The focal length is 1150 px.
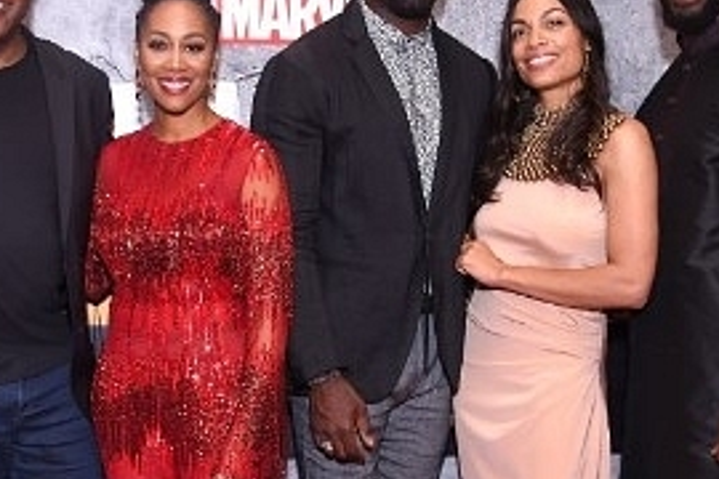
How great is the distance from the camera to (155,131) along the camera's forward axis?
2583 millimetres

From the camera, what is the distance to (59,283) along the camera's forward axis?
2.74 meters

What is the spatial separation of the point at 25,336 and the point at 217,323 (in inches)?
22.0

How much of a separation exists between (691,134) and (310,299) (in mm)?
928

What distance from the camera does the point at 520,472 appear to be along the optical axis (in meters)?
2.81

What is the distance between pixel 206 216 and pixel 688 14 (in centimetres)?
122

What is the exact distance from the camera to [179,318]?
2486mm

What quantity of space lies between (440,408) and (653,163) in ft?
2.50

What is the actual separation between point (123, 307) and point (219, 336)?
0.78 ft

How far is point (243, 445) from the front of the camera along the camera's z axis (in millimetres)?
2440

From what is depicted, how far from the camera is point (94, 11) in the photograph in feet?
10.6

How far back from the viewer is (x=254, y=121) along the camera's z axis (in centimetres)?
277

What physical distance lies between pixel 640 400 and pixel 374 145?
0.89 meters

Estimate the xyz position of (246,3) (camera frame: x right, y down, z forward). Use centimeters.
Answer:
(-32, -66, 329)

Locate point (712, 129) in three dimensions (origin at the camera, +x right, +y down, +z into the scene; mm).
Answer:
(769, -239, 2701)

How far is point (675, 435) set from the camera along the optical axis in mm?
2741

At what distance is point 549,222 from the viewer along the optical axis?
8.98 ft

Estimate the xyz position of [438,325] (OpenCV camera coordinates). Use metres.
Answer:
(0.19, 0.21, 2.84)
